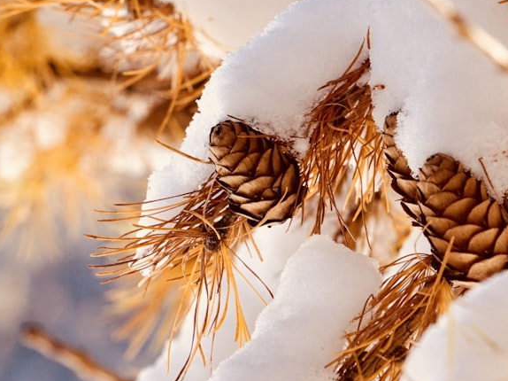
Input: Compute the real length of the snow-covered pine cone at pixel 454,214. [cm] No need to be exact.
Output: About 3 centimeters
